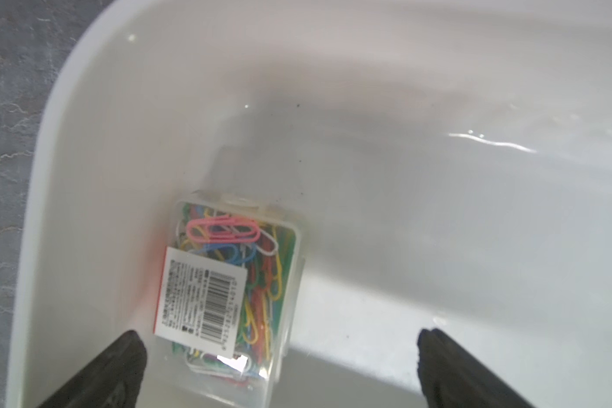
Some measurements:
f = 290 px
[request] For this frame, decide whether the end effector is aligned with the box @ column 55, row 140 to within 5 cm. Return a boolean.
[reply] false
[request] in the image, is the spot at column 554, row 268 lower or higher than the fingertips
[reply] higher
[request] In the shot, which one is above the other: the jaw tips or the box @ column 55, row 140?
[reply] the box @ column 55, row 140
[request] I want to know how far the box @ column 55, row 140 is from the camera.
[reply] 7.1 cm
